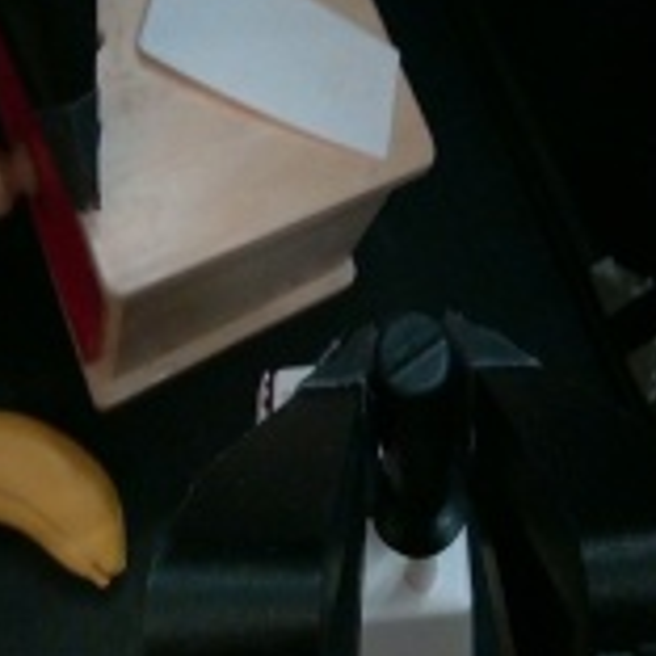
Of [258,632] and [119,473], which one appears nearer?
[258,632]

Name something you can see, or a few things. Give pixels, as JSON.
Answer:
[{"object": "knife sharpener", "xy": [414, 624]}]

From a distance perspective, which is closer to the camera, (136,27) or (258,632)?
(258,632)

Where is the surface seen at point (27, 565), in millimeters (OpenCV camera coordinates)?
(-118, 70, 275)

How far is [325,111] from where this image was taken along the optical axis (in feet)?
0.88

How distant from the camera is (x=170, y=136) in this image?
0.24 m

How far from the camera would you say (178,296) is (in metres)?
0.27

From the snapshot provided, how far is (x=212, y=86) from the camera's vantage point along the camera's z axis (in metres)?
0.25

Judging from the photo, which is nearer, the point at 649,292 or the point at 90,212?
the point at 90,212

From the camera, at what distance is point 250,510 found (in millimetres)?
82

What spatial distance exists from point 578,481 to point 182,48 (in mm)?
215

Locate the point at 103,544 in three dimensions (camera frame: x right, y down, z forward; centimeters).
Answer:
(-8.8, 6.4, 27.3)

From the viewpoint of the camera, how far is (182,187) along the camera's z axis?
24.2 centimetres

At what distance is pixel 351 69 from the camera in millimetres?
277

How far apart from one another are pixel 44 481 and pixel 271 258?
109mm

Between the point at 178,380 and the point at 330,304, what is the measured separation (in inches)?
3.34

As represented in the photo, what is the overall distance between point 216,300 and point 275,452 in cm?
20.2

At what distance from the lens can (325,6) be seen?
28.1 centimetres
